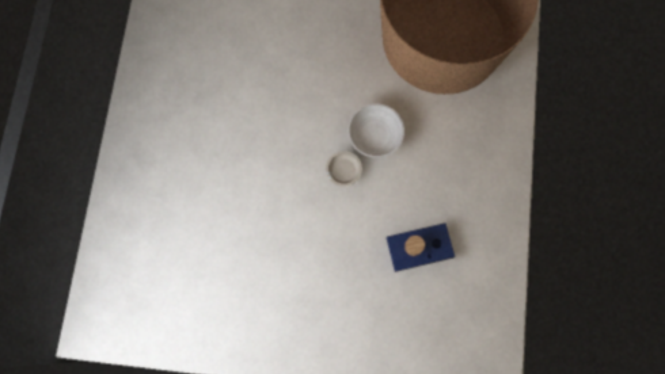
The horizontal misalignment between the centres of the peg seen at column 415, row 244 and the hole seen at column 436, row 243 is 3.6 cm.
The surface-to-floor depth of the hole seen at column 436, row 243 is 1.1 cm.
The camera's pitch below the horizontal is 77 deg.
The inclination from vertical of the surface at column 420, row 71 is 5 deg.
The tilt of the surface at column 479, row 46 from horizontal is 0 deg.
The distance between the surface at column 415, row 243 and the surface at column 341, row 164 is 17.7 cm.
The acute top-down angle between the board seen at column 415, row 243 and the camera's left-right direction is 13 deg.
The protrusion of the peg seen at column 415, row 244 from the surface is 2.4 cm.
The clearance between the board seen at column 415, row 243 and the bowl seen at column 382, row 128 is 12.2 cm.
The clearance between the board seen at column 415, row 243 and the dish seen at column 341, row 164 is 9.8 cm.
